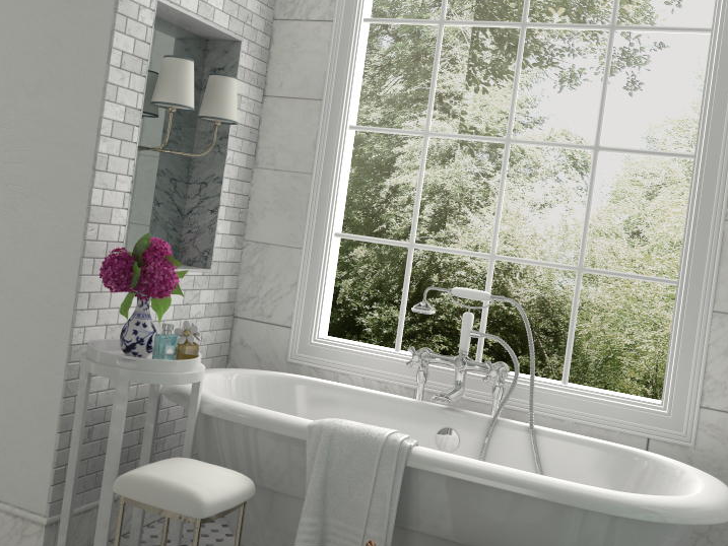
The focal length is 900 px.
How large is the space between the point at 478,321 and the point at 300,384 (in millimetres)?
5432

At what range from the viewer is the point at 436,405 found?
383 centimetres

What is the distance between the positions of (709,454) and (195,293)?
2269mm

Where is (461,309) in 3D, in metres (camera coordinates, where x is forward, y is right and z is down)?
(9.32, 0.99, 0.36)

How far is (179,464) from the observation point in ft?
9.77

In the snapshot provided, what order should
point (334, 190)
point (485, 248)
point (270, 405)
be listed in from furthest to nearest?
point (485, 248) → point (334, 190) → point (270, 405)

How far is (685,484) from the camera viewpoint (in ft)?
10.7

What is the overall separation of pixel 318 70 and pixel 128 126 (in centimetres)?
118

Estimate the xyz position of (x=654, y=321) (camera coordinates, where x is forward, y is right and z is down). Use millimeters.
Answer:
(8642, 2716, 445)

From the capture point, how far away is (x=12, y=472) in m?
3.47

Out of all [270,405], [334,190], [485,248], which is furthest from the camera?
[485,248]

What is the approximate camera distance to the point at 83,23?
3.36m

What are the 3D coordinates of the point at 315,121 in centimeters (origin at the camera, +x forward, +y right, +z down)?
(433, -24, -74)

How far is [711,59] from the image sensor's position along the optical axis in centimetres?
367

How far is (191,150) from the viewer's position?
424cm

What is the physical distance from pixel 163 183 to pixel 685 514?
2.54m

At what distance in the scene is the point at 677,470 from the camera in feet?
10.9

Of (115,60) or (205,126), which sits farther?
(205,126)

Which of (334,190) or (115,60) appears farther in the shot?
(334,190)

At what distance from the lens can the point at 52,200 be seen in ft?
11.2

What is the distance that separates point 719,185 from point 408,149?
19.7ft

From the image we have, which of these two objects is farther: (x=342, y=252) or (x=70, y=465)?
(x=342, y=252)

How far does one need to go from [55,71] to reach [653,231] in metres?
6.56
